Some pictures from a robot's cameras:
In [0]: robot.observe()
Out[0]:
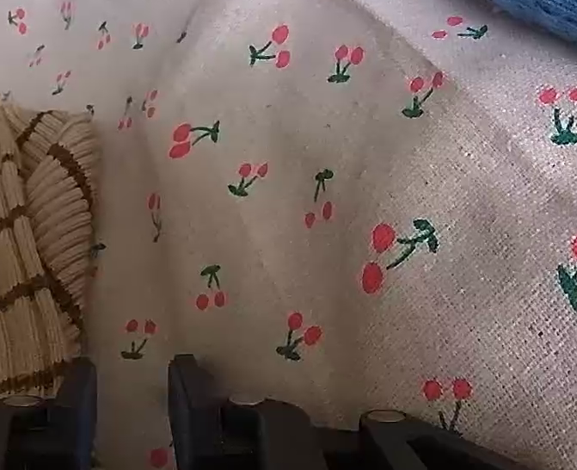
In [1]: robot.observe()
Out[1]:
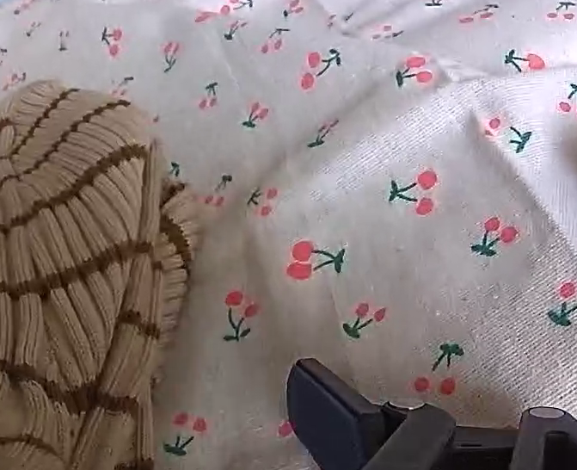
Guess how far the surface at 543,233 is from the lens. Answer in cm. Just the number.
14.7
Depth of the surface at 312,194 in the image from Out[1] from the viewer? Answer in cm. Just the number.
19.6
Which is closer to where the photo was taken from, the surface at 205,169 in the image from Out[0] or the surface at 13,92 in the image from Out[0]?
surface at 205,169 in the image from Out[0]
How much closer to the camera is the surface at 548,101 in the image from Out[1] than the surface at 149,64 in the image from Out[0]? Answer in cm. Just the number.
5.1
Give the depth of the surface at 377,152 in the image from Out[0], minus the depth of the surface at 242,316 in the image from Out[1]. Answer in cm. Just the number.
-4.8
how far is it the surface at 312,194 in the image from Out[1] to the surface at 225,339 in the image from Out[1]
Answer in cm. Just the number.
5.0
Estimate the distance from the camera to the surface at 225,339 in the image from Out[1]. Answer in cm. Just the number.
18.3
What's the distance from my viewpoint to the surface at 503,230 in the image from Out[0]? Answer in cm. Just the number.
11.0
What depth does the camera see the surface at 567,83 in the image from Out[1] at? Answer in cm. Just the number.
18.0
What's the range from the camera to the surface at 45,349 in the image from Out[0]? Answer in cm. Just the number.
16.4
